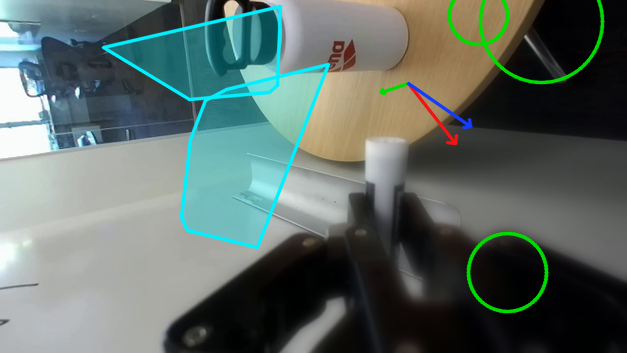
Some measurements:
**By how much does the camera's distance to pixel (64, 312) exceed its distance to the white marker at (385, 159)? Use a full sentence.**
Depth-wise, pixel (64, 312) exceeds the white marker at (385, 159) by 3.8 in.

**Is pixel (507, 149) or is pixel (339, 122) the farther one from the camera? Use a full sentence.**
Out of pixel (507, 149) and pixel (339, 122), the one further from the camera is pixel (507, 149).

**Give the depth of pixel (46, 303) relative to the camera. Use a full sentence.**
Measured from the camera, pixel (46, 303) is 10.4 in away.

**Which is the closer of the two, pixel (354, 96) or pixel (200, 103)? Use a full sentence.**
Between pixel (354, 96) and pixel (200, 103), the one more in the foreground is pixel (354, 96).

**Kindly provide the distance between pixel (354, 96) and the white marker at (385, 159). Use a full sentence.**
The distance from pixel (354, 96) to the white marker at (385, 159) is 18.6 in.

